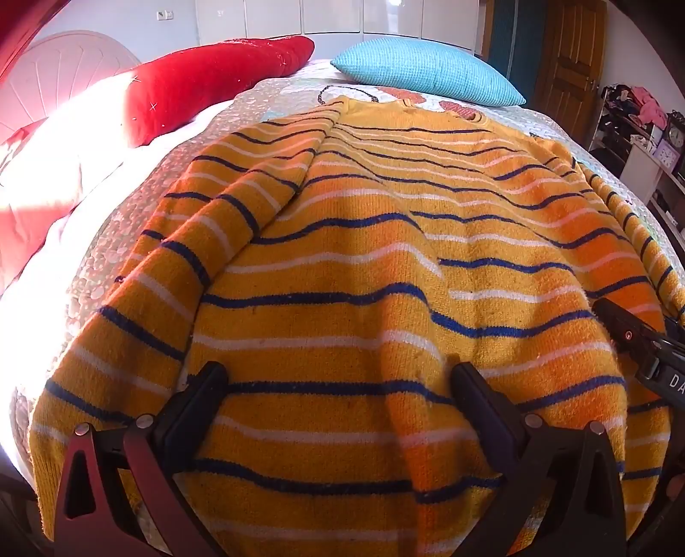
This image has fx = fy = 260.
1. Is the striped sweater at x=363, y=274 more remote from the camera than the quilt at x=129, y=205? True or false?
false
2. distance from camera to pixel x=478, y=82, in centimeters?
37.2
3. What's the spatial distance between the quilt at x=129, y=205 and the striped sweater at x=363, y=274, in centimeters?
23.3
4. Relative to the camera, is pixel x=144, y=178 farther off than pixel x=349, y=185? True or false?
true
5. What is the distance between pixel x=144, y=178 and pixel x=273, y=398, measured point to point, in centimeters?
27.7
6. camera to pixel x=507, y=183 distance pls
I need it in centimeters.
19.0
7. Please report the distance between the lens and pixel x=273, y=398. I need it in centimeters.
9.3
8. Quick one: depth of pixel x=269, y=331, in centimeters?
11.0
